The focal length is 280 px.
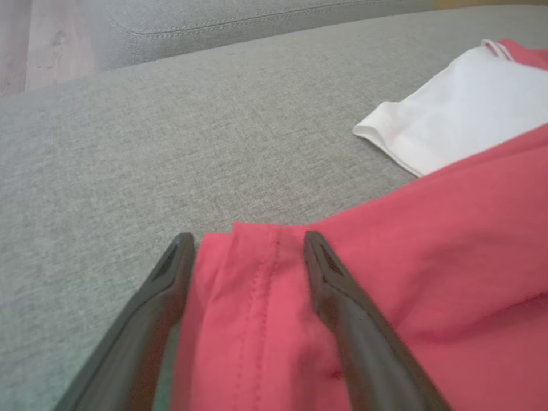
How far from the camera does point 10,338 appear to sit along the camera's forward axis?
0.07m

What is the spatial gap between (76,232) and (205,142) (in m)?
0.07

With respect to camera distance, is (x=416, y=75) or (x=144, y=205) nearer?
(x=144, y=205)

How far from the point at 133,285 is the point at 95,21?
16.70 inches

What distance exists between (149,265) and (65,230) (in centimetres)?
3.7

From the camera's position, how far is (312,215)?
0.360 ft

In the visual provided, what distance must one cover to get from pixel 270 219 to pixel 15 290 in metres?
0.09

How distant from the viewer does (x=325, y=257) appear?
0.302ft

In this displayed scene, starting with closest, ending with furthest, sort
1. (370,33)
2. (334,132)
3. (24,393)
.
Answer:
(24,393), (334,132), (370,33)

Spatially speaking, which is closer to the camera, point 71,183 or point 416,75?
point 71,183

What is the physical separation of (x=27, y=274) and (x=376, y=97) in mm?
183

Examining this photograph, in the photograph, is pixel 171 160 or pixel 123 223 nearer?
pixel 123 223

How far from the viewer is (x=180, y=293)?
80 mm

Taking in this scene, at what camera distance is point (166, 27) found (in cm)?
32.8

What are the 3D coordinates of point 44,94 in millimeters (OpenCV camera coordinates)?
(-136, -67, 153)

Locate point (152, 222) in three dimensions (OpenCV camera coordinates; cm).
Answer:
(-4.5, 0.6, 10.0)

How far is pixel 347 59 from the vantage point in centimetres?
20.1

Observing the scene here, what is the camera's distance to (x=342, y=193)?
0.12 metres

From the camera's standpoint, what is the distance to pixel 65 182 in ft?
0.36

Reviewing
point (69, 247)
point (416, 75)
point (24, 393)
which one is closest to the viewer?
point (24, 393)

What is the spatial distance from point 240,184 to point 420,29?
0.853 ft

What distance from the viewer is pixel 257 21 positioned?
36.9 cm

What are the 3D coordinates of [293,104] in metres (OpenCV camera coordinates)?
(0.010, -0.054, 0.154)
